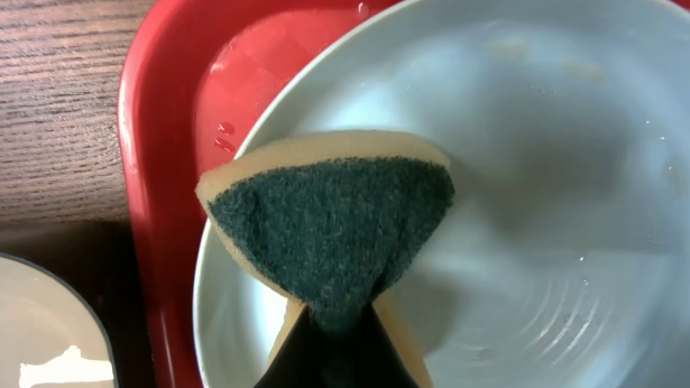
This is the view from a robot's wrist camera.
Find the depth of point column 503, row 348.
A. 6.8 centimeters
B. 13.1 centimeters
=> B.
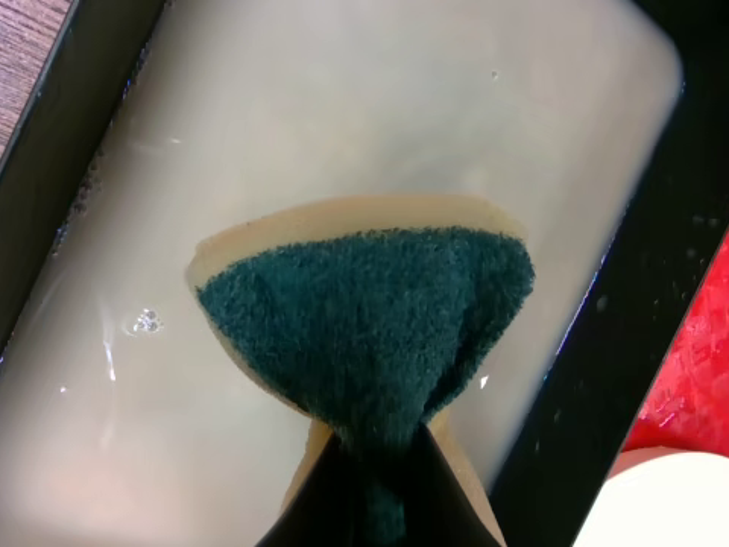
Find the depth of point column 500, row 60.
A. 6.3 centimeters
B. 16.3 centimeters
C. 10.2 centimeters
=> B.
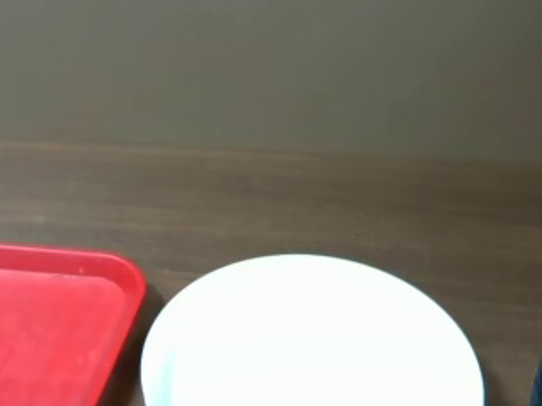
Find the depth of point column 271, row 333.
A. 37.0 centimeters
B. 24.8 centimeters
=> A.
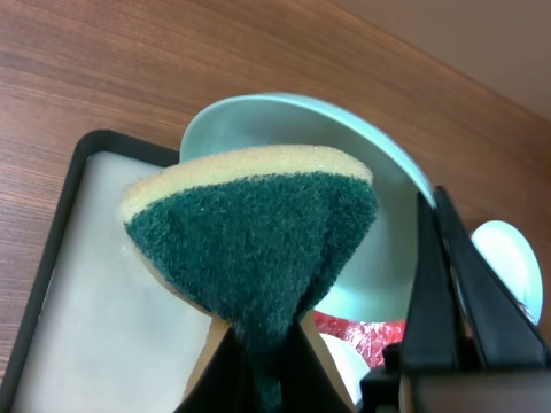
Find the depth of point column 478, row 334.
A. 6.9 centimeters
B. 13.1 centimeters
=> B.
